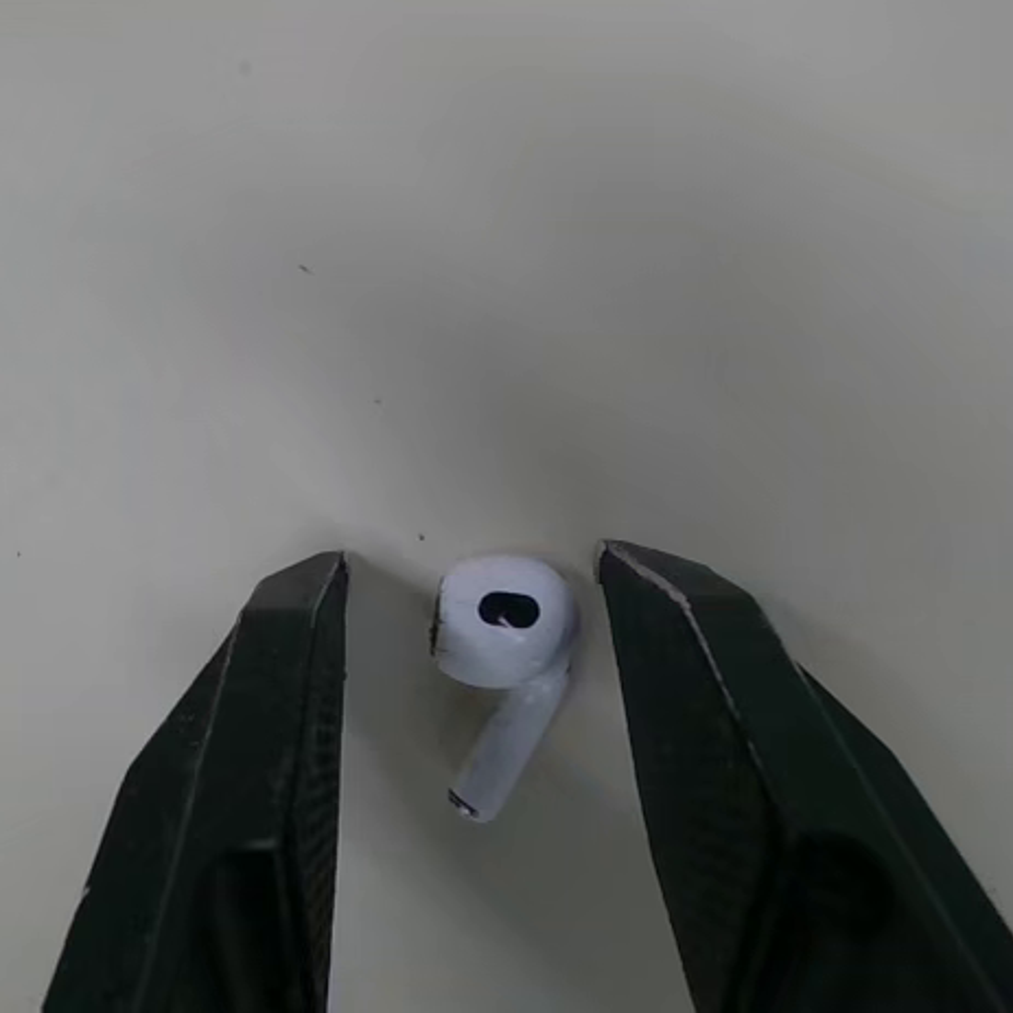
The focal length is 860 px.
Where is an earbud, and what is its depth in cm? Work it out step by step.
Location: (506, 609)
Endpoints: (505, 556), (505, 804)
Apparent size = 804 - 556 = 248 px
Physical size ≈ 2.9 cm
Depth = focal length * physical size / apparent size = 860 * 2.9 / 248 = 10.1 cm
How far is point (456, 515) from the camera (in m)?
0.101
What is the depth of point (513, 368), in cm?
10.0
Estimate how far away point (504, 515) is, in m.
0.100
